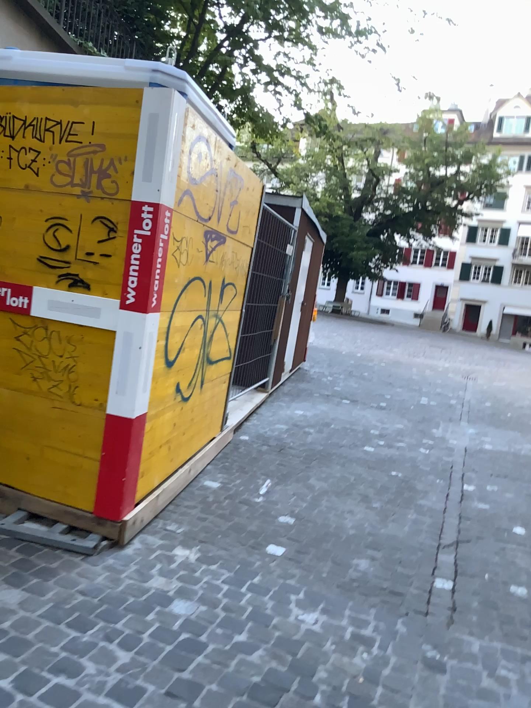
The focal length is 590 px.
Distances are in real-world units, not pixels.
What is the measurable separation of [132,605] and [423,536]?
2002mm

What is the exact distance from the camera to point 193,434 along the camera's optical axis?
13.0 feet

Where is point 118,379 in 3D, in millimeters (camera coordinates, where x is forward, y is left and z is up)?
(2771, 687, -154)

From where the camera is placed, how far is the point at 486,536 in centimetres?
374

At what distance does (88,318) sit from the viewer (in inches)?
109

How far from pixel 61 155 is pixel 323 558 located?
8.10ft

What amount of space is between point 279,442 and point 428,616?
8.10 ft

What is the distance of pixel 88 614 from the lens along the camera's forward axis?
224 cm

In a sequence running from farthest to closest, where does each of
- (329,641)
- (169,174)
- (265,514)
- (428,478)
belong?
(428,478) → (265,514) → (169,174) → (329,641)

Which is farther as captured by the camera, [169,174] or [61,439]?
[61,439]

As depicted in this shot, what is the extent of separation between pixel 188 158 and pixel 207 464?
2.20 m

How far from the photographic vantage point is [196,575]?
2.70 meters

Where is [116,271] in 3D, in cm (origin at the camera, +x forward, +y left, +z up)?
(274, 69, 35)

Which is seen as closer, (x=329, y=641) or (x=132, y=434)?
(x=329, y=641)

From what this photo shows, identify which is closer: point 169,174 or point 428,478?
point 169,174

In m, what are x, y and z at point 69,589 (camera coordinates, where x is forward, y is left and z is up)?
(2.38, 0.79, -0.98)

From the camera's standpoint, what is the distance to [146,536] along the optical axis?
9.78 feet

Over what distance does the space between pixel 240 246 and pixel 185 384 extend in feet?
4.05

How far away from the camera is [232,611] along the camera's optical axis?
2.45 metres

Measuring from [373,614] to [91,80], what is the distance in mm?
2828

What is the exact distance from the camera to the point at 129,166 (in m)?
2.67

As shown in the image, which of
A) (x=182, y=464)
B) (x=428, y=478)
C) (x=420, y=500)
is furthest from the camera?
(x=428, y=478)

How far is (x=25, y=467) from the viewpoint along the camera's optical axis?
302 cm
